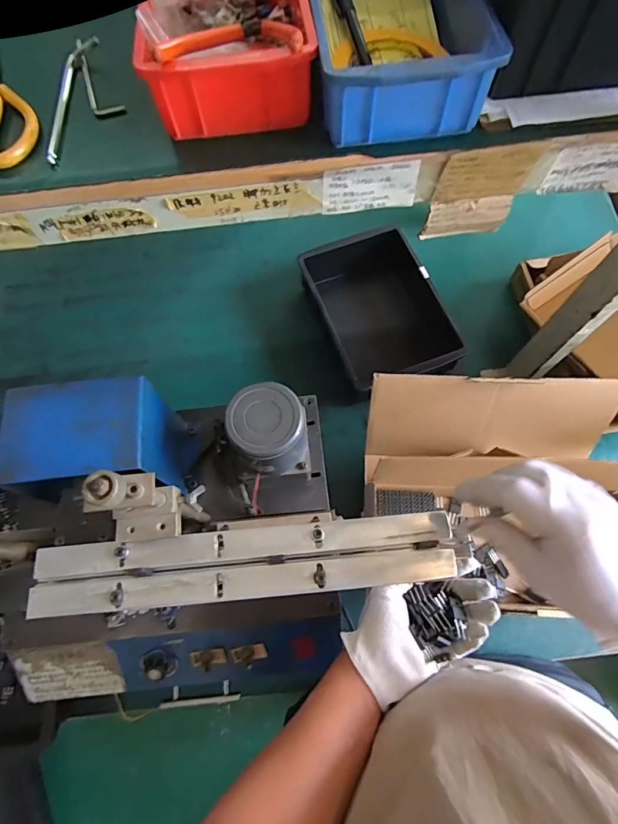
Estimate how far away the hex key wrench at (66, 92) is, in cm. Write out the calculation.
Edge pixels: (89, 37), (47, 162)
Actual size parallel to the image plane ≈ 11.8 cm
Size in pixels = √((89 − 47)² + (162 − 37)²) = 132 px
Focal length ≈ 430 px
Distance = focal length × actual size / size in pixels = 430 × 11.8 / 132 = 38.4 cm
